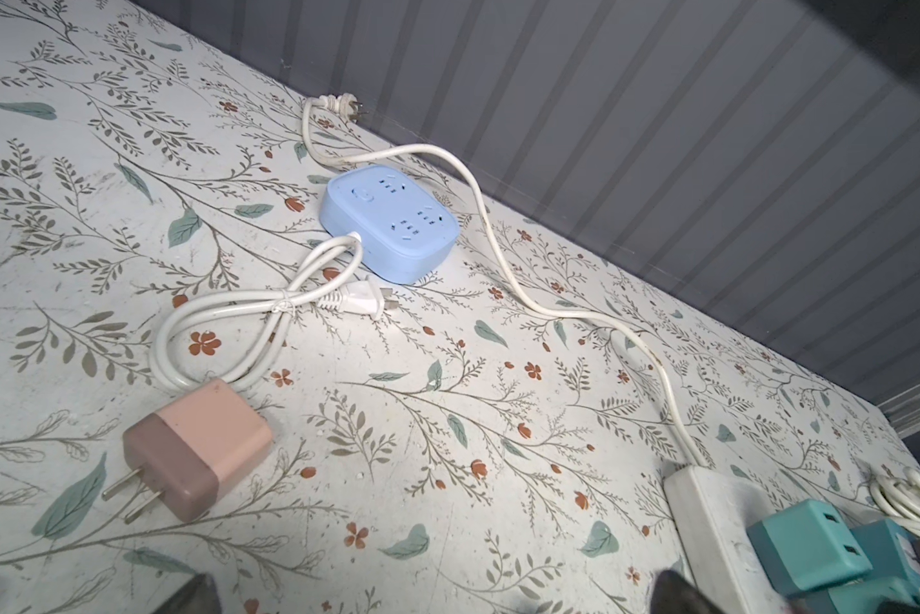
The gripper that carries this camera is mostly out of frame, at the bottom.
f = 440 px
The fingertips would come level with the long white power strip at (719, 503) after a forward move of 16.1 centimetres.
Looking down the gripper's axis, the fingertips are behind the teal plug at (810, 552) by 11.6 centimetres.
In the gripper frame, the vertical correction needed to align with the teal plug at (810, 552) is 12.9 centimetres down.
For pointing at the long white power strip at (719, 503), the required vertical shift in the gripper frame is down.
